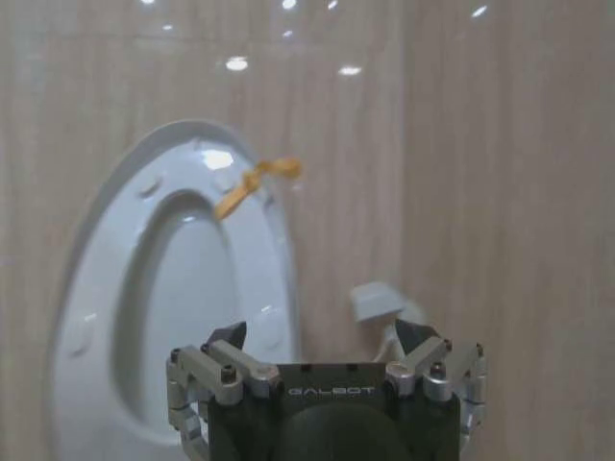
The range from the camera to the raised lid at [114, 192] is 54.0 cm.
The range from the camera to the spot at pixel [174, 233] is 55.3 cm.
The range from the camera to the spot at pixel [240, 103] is 80.7 cm.
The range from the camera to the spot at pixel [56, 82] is 76.3 cm.
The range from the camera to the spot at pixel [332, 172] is 83.3 cm.
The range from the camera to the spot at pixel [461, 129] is 53.8 cm.
